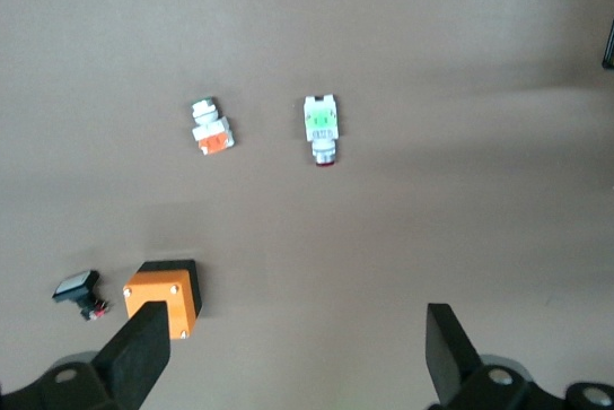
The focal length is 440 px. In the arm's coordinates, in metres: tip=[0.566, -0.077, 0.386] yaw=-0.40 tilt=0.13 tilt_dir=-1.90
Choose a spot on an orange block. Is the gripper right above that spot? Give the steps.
Orange block: at (169, 287)
Where the gripper would land: (313, 147)
Error right in the picture ≈ -0.177 m
Error up in the picture ≈ -0.163 m
Picture right, in the arm's axes = (cos(yaw), sin(yaw)) = (cos(-0.40), sin(-0.40)) = (0.921, -0.389)
Picture up, in the arm's axes = (-sin(yaw), cos(yaw)) = (0.389, 0.921)
Move = error right × picture right + error up × picture up = -0.177 × (0.921, -0.389) + (-0.163) × (0.389, 0.921) = (-0.226, -0.081) m
Target = tip + move = (0.566, -0.077) + (-0.226, -0.081) = (0.340, -0.158) m
Length of the move = √((-0.226)² + (-0.081)²) = 0.240 m
Lined up (within 0.02 m)? 0.240 ≥ 0.02, so no
